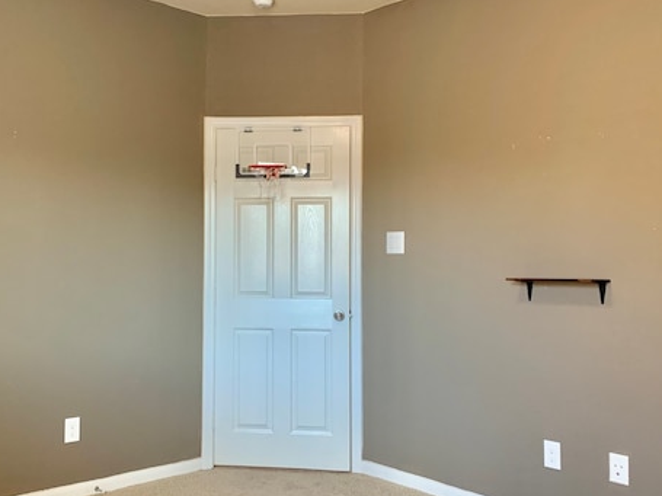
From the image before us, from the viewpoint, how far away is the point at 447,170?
11.0 ft

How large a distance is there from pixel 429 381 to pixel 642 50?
5.99ft

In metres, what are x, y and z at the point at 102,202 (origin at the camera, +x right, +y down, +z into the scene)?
(-1.20, -0.24, 3.29)

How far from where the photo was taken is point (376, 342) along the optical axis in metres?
3.63

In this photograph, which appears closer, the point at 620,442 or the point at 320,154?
the point at 620,442

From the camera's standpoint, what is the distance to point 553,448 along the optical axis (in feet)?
9.68

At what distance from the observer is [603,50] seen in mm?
2826

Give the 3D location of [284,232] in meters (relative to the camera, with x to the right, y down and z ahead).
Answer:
(-0.27, -0.09, 3.72)

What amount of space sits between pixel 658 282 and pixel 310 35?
7.38ft

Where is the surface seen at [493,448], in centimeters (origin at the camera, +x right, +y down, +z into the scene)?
(78, 97, 315)

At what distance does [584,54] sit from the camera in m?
2.88

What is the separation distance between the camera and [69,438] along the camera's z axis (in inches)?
125

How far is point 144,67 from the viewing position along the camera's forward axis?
3.47m

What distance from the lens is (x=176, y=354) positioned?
358 cm

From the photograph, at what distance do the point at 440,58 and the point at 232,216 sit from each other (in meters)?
1.44

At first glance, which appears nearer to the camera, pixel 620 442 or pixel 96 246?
pixel 620 442

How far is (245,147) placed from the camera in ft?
12.2

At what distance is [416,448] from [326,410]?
553mm

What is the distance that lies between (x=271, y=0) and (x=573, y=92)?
1.64 m

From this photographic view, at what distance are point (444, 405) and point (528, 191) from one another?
1161mm

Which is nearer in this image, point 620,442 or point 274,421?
point 620,442
